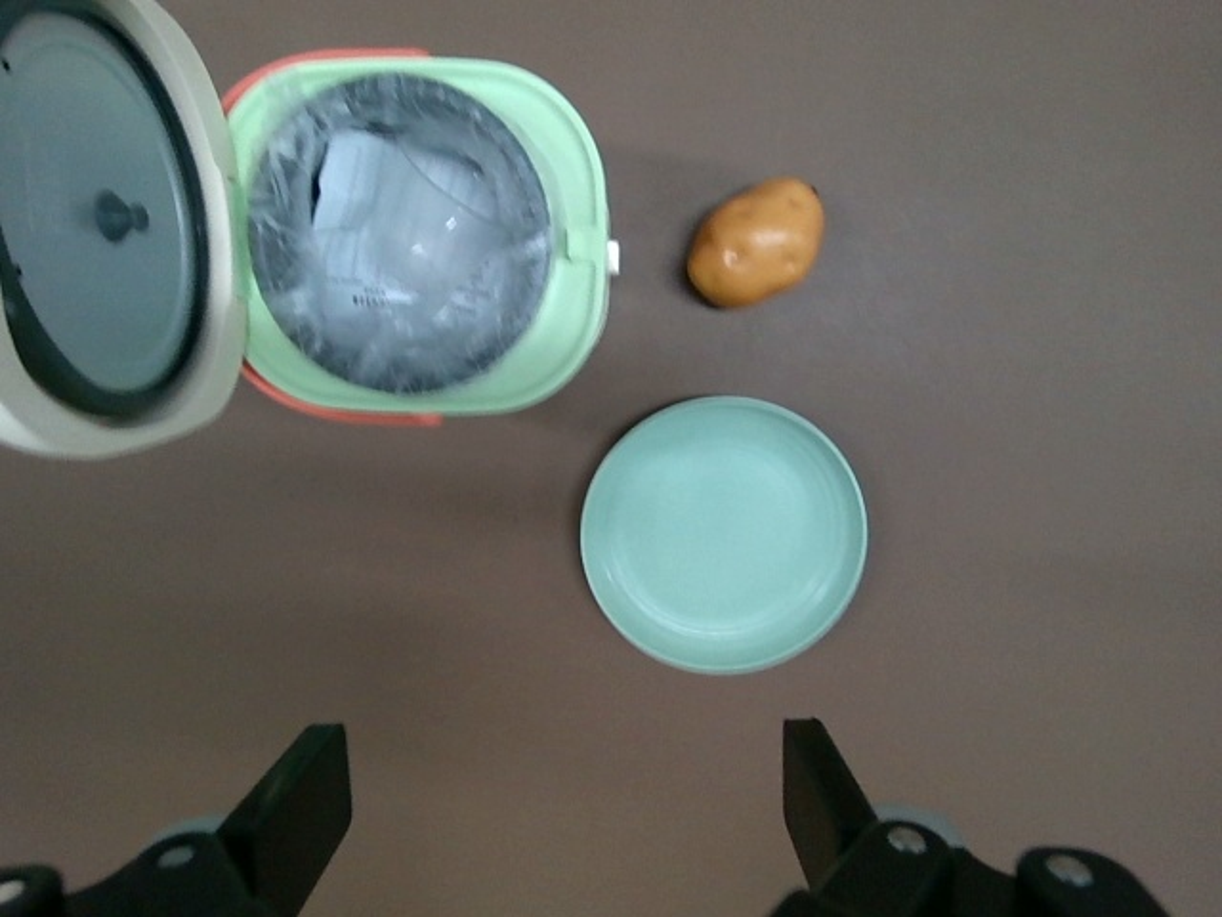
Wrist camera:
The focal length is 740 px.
which is wider irl, the plate located at [722, 516] or the potato located at [757, 243]?
(A) the potato
(B) the plate
B
In the wrist camera's frame, what's the left/right, up/down and forward/back translation from the potato located at [757, 243] to the plate located at [722, 516]?
(A) left: 10 mm, up: 171 mm and forward: 81 mm
(B) left: 10 mm, down: 171 mm and forward: 81 mm
B
